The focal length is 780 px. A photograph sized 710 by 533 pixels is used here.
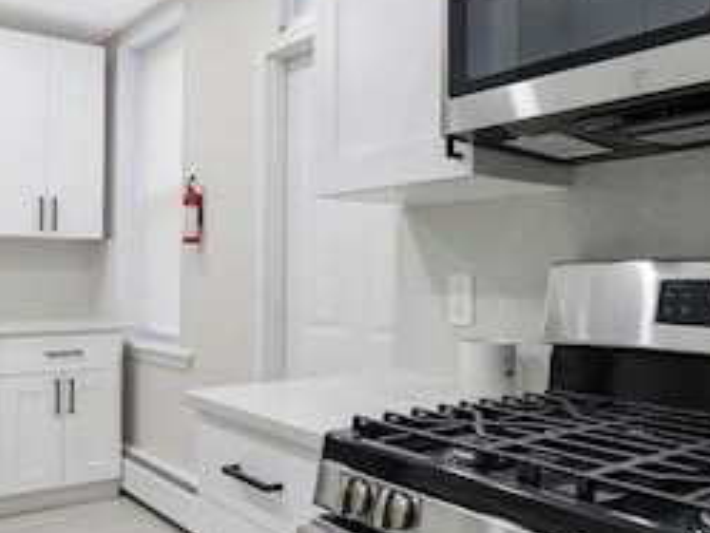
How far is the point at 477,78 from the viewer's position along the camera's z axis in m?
1.44

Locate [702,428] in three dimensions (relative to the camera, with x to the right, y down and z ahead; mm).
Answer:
(577, 271, 1308)

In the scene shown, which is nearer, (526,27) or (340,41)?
(526,27)

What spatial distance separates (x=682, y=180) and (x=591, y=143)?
0.20 m

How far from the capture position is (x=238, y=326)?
3.38m

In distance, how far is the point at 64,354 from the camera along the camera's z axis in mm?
4068

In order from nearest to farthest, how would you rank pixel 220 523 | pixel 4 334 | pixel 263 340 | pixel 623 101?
pixel 623 101 → pixel 220 523 → pixel 263 340 → pixel 4 334

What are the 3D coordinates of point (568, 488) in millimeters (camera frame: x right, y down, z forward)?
(257, 269, 945)

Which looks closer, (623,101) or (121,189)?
(623,101)

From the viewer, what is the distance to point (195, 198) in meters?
3.68

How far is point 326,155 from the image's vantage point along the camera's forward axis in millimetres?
1957

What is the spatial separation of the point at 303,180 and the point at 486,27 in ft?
5.81

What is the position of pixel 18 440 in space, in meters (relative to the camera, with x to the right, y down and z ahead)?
(-1.70, 0.88, 3.90)

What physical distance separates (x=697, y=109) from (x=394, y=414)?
73cm

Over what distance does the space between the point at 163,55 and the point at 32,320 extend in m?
1.71

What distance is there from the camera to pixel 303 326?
2970 mm

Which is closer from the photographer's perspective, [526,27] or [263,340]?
[526,27]

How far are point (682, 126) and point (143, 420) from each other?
3454mm

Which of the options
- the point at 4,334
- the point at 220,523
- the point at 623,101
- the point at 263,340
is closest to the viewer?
the point at 623,101

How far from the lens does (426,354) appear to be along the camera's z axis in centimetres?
207

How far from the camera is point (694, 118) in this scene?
126 centimetres

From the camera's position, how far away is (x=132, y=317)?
4492 mm

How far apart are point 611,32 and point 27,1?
3681 mm
